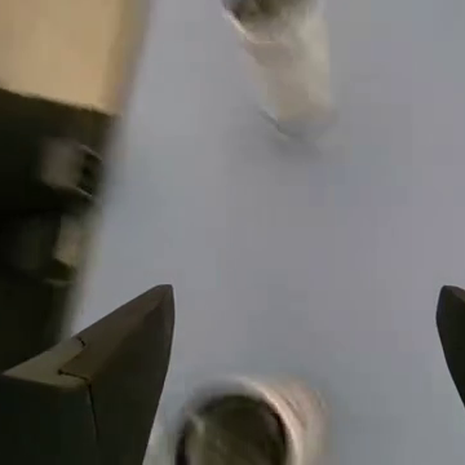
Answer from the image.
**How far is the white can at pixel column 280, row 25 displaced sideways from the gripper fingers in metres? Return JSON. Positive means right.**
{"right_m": -0.007}

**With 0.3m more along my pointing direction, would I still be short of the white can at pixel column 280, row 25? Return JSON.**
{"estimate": false}

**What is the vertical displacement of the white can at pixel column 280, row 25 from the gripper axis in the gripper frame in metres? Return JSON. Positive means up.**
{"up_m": 0.085}

